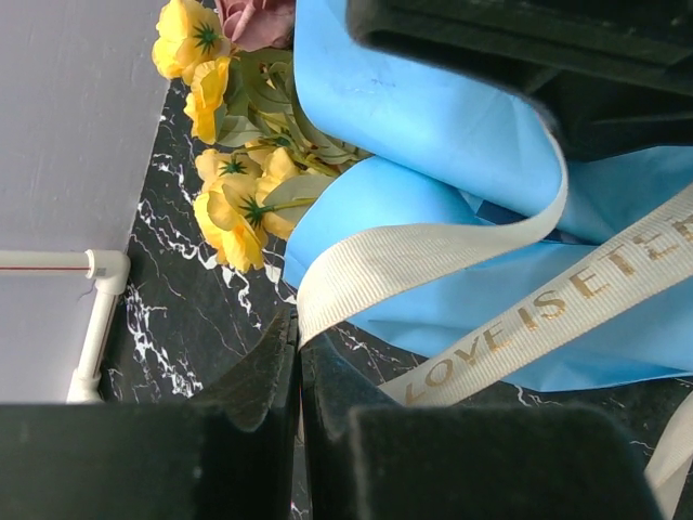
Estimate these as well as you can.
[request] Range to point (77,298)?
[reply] approx. 53.1 cm
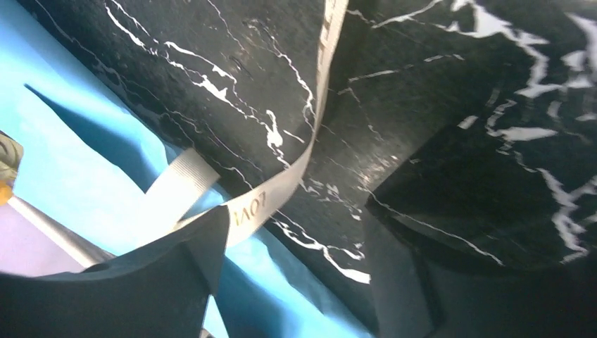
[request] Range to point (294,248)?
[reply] approx. 21.2 cm
